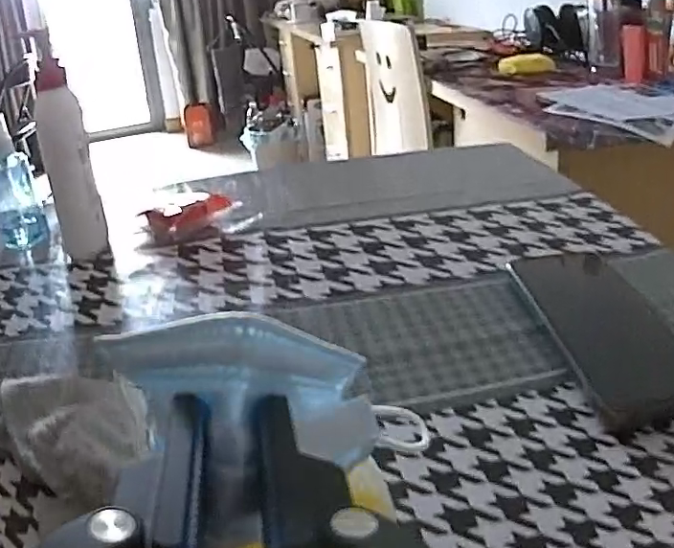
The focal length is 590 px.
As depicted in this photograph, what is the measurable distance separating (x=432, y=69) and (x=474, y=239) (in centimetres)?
77.7

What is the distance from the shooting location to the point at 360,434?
137 millimetres

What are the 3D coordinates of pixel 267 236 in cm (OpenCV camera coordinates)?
(-5.7, -3.1, 48.6)

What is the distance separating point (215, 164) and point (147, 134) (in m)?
0.994

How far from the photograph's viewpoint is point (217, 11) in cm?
345.1

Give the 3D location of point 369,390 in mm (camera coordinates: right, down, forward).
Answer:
(18, 61, 308)

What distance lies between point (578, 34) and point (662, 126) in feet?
1.850

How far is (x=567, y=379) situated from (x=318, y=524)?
10.39 inches

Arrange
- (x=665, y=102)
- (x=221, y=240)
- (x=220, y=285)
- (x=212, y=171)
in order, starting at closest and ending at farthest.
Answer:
(x=220, y=285)
(x=221, y=240)
(x=665, y=102)
(x=212, y=171)

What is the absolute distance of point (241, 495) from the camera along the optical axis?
0.102 meters

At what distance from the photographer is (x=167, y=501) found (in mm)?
76

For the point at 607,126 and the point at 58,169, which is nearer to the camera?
the point at 58,169

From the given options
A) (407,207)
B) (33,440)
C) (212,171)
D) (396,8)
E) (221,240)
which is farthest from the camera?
(212,171)

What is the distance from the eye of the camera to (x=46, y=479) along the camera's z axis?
226mm

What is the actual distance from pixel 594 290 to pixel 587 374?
0.088 meters

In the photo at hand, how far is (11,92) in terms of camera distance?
2.620 meters

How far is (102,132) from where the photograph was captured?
3760mm

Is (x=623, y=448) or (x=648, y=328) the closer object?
(x=623, y=448)

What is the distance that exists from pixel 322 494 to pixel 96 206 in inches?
16.89

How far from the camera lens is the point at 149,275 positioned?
43.5 cm

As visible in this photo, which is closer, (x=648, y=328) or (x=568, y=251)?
(x=648, y=328)

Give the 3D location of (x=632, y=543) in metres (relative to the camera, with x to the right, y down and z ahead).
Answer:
(0.129, 0.111, 0.207)

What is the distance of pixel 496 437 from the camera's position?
27.2cm
